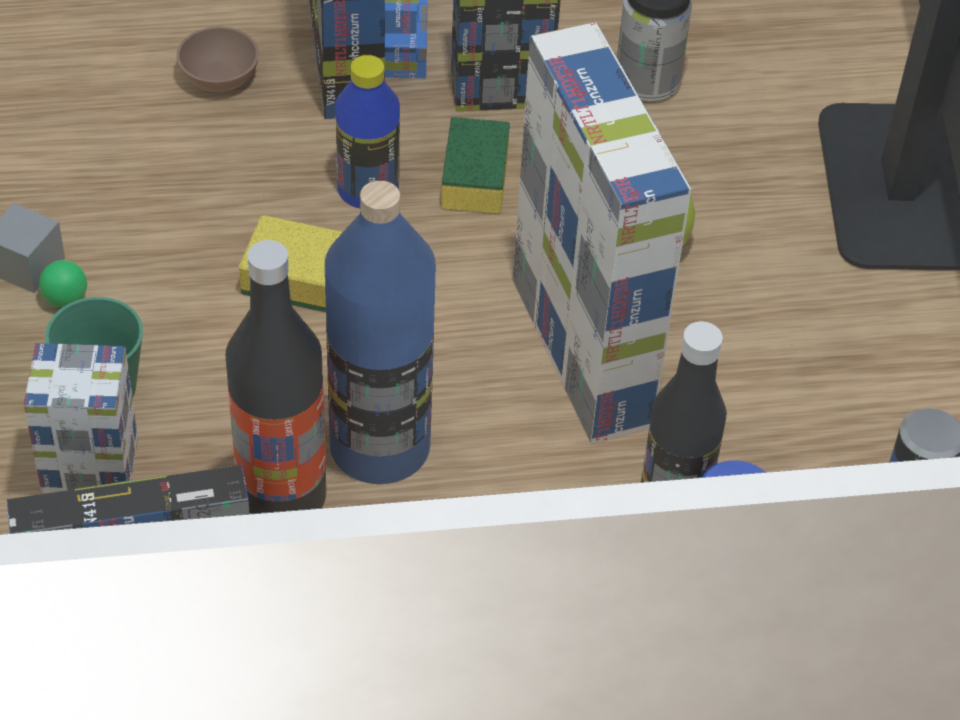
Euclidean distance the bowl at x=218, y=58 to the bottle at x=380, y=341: 0.59 metres
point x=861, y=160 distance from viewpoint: 2.10 metres
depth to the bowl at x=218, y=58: 2.16 metres
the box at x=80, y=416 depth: 1.73 metres
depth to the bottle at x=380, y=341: 1.69 metres
